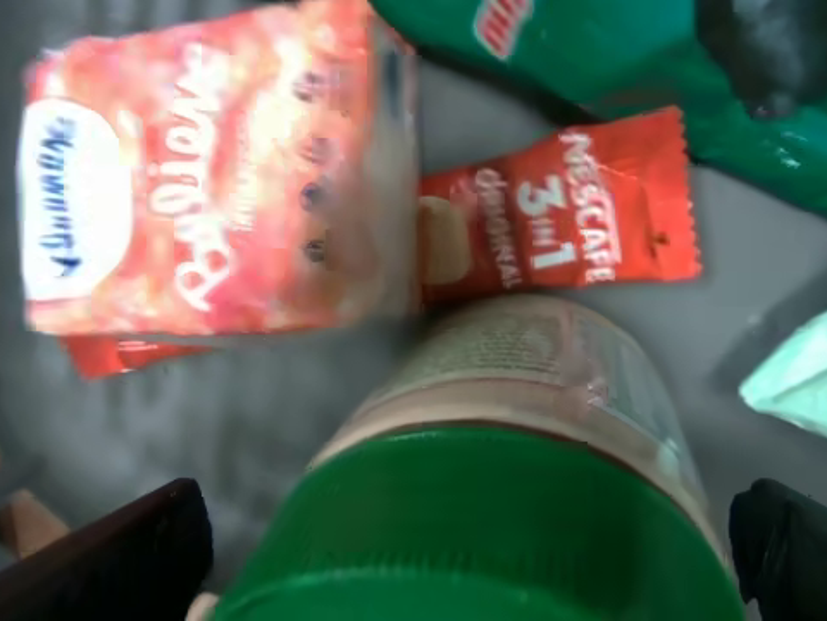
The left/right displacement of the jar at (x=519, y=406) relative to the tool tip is 6 mm to the right.
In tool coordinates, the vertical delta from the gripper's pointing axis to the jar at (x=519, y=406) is 32 mm up.
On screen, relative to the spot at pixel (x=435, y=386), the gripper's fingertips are lower.
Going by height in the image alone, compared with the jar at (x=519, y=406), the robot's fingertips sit lower.
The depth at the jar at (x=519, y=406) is 68 mm.
